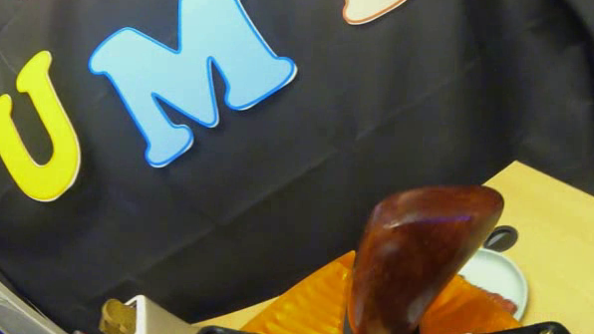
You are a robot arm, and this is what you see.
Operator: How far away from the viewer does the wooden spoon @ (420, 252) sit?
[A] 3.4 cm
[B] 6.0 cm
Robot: [B]
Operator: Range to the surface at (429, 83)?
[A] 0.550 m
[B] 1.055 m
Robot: [A]
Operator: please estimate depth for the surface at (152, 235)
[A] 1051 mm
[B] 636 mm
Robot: [B]
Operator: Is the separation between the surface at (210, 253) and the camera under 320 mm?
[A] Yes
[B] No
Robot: [B]
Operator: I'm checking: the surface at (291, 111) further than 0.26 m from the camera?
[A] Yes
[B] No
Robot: [A]
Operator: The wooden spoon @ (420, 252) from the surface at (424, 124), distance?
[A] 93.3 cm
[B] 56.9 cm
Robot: [B]
